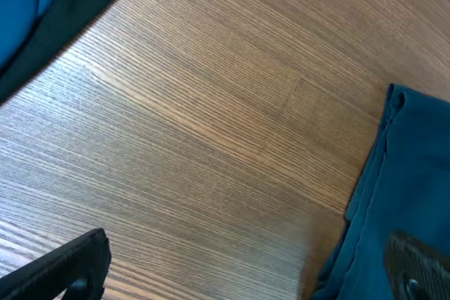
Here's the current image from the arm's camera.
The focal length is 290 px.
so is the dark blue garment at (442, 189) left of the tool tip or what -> no
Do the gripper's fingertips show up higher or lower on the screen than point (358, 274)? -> higher
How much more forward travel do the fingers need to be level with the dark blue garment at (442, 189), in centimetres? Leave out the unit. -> 20.0
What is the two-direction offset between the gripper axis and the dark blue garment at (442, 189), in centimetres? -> right: 22.4; down: 12.0
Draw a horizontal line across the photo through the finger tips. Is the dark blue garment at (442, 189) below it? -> no
